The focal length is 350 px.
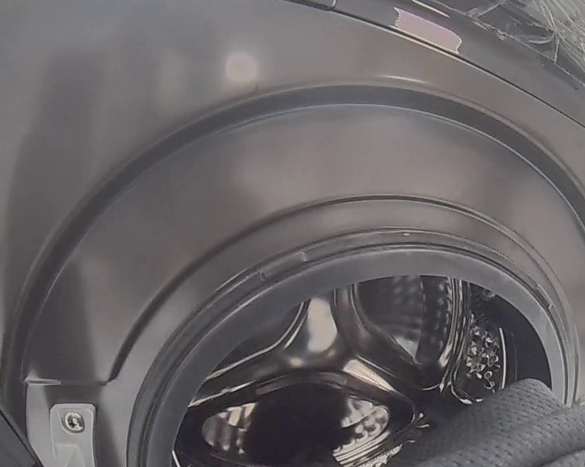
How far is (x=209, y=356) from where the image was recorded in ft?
0.532

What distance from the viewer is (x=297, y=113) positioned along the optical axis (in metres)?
0.162

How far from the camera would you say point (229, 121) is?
157 mm

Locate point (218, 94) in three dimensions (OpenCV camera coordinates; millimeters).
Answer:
(-32, -57, 153)

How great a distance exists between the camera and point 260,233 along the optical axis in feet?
0.548

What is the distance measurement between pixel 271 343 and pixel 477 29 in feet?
1.309

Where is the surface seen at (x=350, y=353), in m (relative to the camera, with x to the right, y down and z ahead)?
(0.074, 0.163, 0.466)

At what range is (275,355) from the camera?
455 millimetres

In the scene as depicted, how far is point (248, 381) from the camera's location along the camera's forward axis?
463 mm

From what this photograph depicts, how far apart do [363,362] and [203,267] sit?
0.375 m

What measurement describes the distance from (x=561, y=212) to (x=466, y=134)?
8.7cm

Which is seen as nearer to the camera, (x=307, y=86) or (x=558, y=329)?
(x=307, y=86)

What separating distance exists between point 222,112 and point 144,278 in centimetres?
7.6

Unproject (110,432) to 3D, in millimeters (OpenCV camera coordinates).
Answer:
(-98, 89, 160)

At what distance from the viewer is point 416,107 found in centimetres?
16.7

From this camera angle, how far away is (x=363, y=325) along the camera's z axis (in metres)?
0.466

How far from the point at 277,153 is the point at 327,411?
0.442 metres

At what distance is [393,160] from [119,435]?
0.191 meters

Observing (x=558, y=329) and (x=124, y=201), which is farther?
(x=558, y=329)

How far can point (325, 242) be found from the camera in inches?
6.64
